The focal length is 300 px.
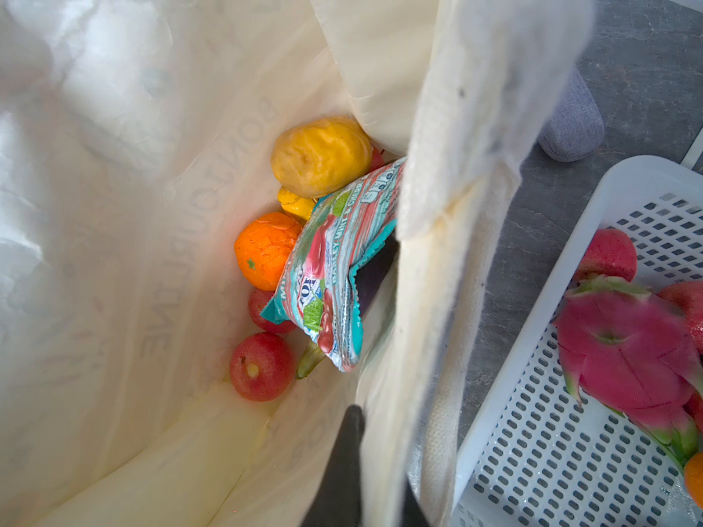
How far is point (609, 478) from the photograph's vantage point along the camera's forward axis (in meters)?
0.284

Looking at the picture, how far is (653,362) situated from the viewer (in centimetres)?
21.2

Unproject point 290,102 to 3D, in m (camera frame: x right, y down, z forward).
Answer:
(-0.044, -0.112, 0.217)

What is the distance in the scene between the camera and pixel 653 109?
12.71 inches

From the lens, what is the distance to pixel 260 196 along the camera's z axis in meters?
0.249

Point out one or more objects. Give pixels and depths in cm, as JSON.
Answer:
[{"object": "food", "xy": [266, 248], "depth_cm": 24.7}]

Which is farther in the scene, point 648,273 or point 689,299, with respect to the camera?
point 648,273

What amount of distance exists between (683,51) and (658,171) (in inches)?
10.11

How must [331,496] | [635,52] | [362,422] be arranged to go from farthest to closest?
[635,52], [362,422], [331,496]

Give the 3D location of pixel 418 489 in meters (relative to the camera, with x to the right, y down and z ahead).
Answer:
(0.018, 0.055, 0.079)

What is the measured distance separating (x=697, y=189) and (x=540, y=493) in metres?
0.286

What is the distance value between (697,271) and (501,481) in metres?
0.263

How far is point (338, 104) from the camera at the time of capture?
232mm

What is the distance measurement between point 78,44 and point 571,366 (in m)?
0.361

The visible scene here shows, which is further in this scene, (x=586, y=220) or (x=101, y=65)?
(x=586, y=220)

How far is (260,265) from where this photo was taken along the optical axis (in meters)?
0.247

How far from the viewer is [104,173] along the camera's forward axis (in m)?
0.154

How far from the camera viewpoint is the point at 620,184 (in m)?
0.224
